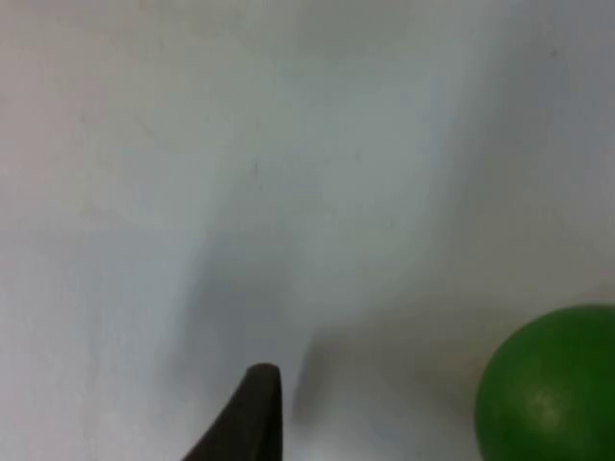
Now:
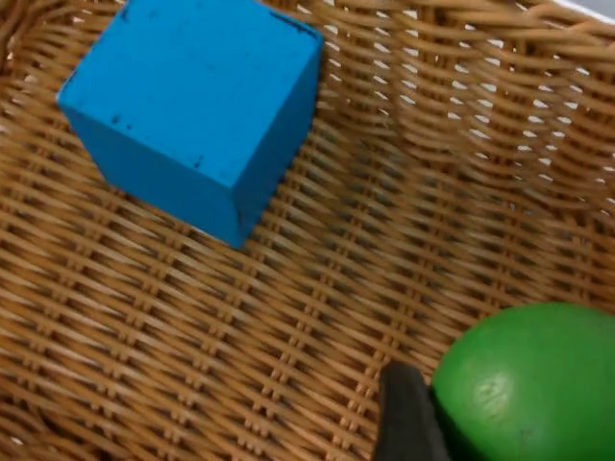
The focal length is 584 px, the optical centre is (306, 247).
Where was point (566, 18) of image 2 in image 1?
out of view
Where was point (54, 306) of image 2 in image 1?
out of view
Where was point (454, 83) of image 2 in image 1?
out of view
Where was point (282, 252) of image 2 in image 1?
out of view
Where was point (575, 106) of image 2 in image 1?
out of view
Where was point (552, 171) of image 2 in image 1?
out of view
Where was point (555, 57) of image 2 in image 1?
out of view
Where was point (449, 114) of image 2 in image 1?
out of view
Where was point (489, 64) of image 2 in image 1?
out of view
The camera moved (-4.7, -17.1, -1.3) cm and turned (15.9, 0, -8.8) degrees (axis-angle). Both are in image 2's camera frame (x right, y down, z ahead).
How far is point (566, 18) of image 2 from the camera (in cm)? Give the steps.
In image 1: out of view, so can't triangulate
Depth by eye ≈ 15.3 cm
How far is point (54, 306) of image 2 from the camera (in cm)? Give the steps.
In image 1: out of view, so can't triangulate
Depth by eye ≈ 18.7 cm
